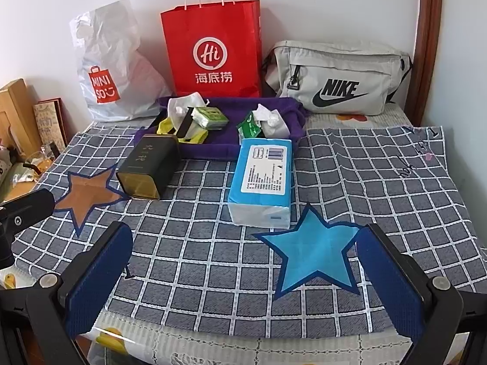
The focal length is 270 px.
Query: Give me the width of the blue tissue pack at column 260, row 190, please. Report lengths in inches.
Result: I'd put it at 3.5 in.
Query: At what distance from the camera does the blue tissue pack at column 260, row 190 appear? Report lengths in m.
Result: Around 0.386 m.
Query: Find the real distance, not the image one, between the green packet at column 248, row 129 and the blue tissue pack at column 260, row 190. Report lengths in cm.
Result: That's roughly 21.1 cm.
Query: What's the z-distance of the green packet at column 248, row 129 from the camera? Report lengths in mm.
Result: I'd estimate 571 mm.
